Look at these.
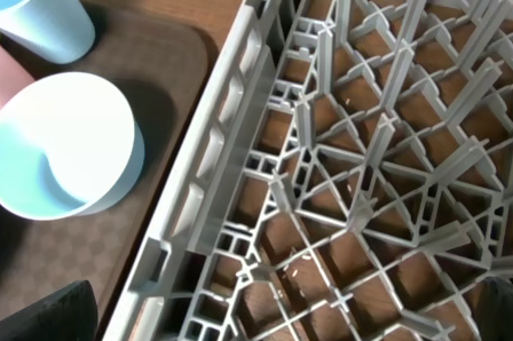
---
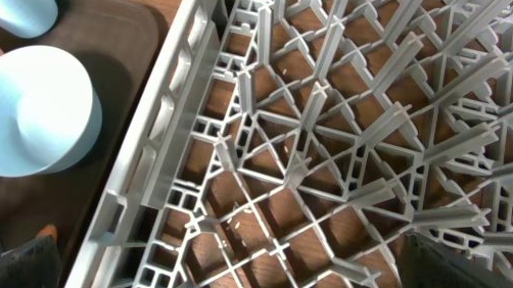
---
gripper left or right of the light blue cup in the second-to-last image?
Right

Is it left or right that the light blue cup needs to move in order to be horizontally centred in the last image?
Right

